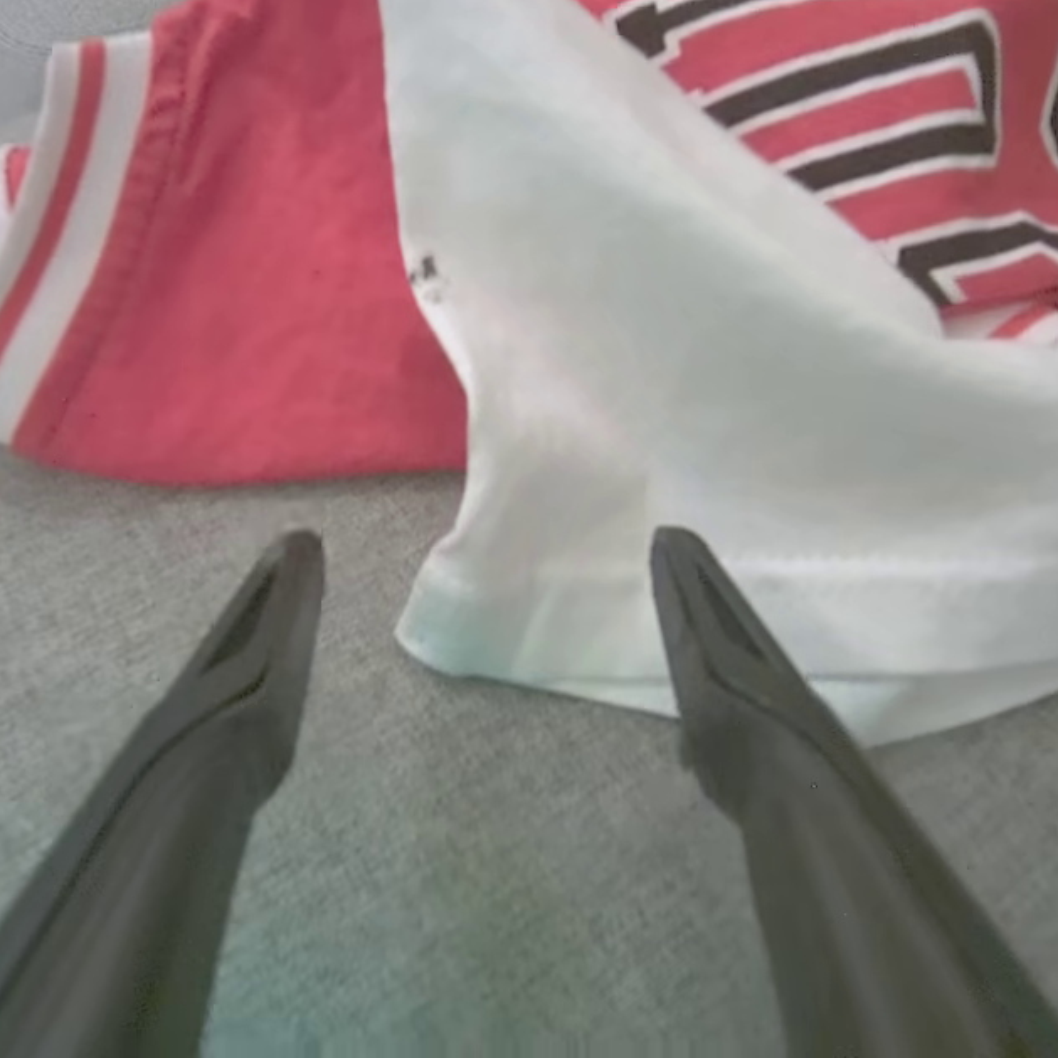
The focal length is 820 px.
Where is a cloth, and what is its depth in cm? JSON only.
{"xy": [949, 500], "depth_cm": 11.2}
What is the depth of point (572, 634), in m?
0.118
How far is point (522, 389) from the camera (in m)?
0.114
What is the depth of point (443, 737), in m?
0.115
